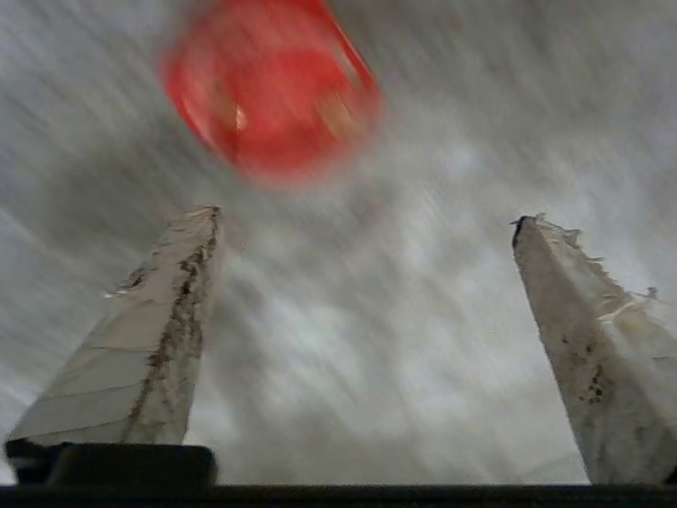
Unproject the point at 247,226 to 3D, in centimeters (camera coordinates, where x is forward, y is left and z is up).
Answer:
(20.6, 4.2, 1.2)

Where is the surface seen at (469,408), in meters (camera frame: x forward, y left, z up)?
(0.344, -0.099, -0.117)

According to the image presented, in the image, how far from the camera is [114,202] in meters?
0.188

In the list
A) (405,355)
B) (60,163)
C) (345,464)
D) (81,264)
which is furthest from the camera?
(345,464)

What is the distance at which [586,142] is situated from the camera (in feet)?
0.679

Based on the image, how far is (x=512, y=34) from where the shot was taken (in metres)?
0.170

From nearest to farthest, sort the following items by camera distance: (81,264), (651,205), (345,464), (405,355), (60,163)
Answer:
(60,163) < (81,264) < (651,205) < (405,355) < (345,464)

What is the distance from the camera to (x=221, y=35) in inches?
4.34

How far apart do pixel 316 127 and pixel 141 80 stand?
0.077 metres

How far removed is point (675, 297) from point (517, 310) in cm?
11.3

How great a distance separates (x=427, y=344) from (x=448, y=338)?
0.014 m

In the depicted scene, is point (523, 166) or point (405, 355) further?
point (405, 355)

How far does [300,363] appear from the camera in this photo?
0.276 meters

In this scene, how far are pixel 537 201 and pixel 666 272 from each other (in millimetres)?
122

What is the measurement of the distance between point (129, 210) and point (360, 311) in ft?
0.427

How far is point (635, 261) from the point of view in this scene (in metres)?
0.266

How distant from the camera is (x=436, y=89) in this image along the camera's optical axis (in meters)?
0.179

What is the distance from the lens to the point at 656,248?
0.262 m

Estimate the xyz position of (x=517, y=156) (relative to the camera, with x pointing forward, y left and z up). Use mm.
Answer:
(206, -81, 44)

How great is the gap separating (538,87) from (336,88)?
10.8 cm

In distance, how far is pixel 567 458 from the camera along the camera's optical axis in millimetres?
438

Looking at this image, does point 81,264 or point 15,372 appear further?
point 15,372
